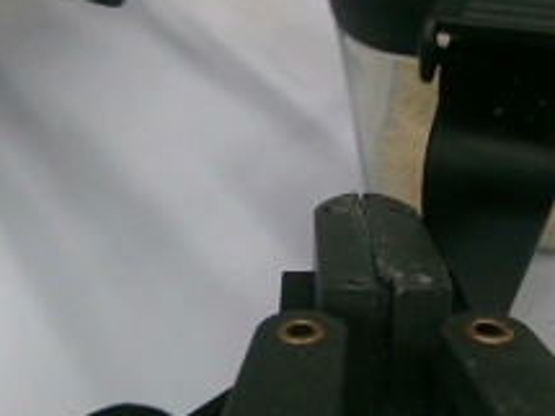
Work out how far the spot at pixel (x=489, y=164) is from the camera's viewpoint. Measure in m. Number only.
0.08

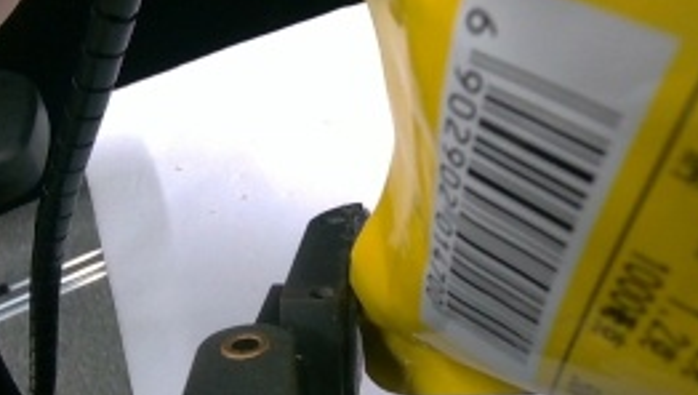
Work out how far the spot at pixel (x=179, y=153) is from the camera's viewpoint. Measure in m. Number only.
0.31

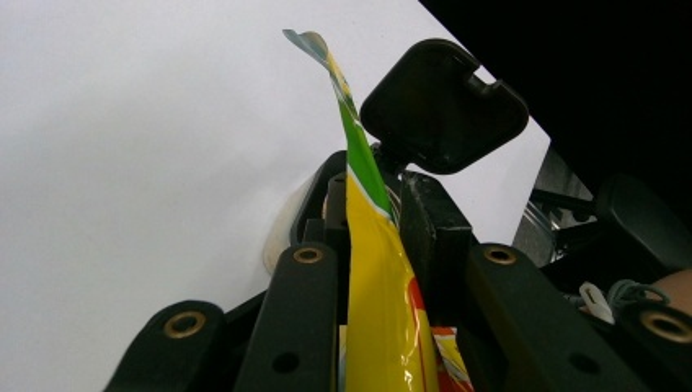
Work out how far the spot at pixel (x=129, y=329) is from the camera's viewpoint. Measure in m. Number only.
0.21

